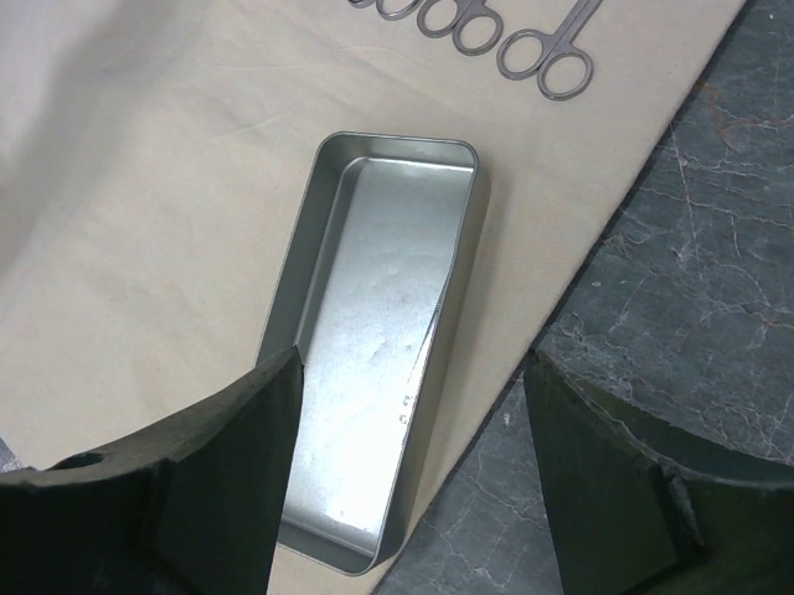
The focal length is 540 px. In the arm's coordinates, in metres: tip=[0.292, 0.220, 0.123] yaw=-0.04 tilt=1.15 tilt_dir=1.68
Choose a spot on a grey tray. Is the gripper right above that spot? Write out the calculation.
Grey tray: at (367, 303)
Spot straight below the gripper: (488, 388)
Offset right in the picture ≈ -0.062 m
Offset up in the picture ≈ 0.046 m
Picture right, in the arm's axes = (cos(yaw), sin(yaw)) = (cos(-0.04), sin(-0.04)) = (0.999, -0.040)
Picture up, in the arm's axes = (-sin(yaw), cos(yaw)) = (0.040, 0.999)
Move = offset right × picture right + offset up × picture up = -0.062 × (0.999, -0.040) + 0.046 × (0.040, 0.999) = (-0.060, 0.048) m
Target = tip + move = (0.292, 0.220) + (-0.060, 0.048) = (0.232, 0.268) m
Length of the move = √((-0.060)² + 0.048²) = 0.077 m
Lined up (within 0.02 m)? 0.077 ≥ 0.02, so no
